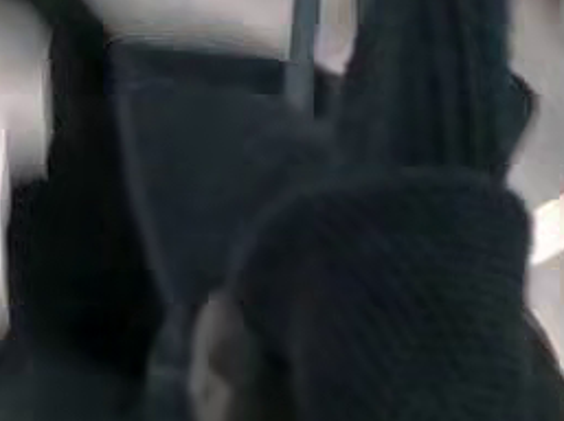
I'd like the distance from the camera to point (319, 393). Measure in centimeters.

Point (319, 393) is at a depth of 6.0 centimeters.

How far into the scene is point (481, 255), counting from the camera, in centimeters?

Point (481, 255) appears at a camera distance of 6.0 centimeters.

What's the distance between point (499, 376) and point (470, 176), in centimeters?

In the real scene, point (499, 376) and point (470, 176) are separated by 1.4 centimeters, point to point.

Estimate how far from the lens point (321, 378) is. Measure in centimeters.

The estimated depth of point (321, 378) from the camera is 6.0 centimeters.

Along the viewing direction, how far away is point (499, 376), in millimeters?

The z-distance from the camera to point (499, 376) is 58 millimeters.

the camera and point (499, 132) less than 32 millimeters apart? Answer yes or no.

No

